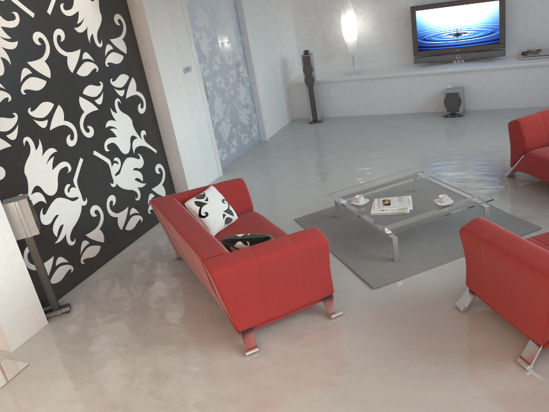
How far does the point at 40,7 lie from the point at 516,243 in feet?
14.3

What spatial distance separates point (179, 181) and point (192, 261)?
8.07 feet

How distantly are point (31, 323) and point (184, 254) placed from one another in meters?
1.41

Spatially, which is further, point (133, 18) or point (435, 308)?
point (133, 18)

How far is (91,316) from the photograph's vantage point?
16.2 ft

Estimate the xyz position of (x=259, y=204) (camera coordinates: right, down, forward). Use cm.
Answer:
(-17, -1, 662)

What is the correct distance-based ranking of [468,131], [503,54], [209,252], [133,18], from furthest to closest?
[503,54] → [468,131] → [133,18] → [209,252]

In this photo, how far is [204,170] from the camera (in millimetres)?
7469

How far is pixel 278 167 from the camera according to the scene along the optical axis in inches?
304

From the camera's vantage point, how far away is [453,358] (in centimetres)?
367

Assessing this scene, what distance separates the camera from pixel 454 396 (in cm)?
336

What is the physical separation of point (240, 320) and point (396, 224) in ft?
5.53

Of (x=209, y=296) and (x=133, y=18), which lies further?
(x=133, y=18)

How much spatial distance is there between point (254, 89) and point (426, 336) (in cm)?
567

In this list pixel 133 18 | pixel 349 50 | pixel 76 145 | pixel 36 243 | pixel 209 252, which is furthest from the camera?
pixel 349 50

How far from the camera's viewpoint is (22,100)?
4.90 m

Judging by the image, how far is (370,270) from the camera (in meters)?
4.82

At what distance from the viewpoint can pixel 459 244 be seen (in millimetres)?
4995

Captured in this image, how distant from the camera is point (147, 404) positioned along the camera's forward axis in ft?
12.3

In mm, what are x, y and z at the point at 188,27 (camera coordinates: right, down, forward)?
(-1065, -2202, 7032)

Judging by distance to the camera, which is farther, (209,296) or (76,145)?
(76,145)

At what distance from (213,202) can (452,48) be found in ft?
17.8

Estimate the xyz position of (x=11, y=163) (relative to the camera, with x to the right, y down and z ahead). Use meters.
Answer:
(-2.22, -0.36, 4.82)
